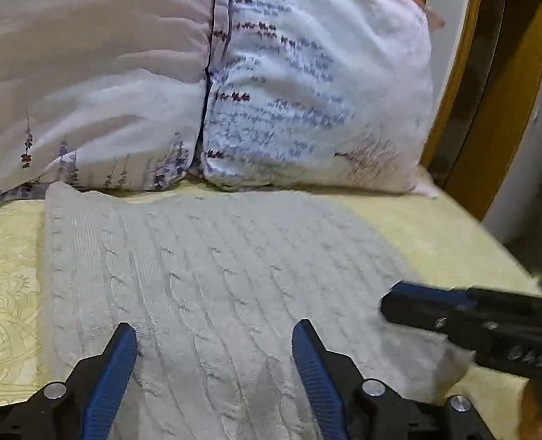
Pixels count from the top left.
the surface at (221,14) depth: 28.7 cm
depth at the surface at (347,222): 25.8 cm
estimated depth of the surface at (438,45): 61.4 cm
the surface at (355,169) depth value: 40.9 cm
